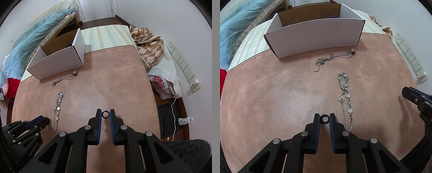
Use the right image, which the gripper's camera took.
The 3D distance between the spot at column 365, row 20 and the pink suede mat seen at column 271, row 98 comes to 22 cm.
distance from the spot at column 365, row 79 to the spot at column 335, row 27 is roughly 11 cm
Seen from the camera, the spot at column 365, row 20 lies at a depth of 13 cm.
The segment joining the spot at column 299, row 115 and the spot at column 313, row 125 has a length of 5 cm.
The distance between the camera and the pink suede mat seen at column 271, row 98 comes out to 14 cm.
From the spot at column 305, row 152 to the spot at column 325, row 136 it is 6 cm.
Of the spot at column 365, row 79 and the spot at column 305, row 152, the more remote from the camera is the spot at column 365, row 79.
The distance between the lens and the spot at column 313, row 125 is 9 cm.
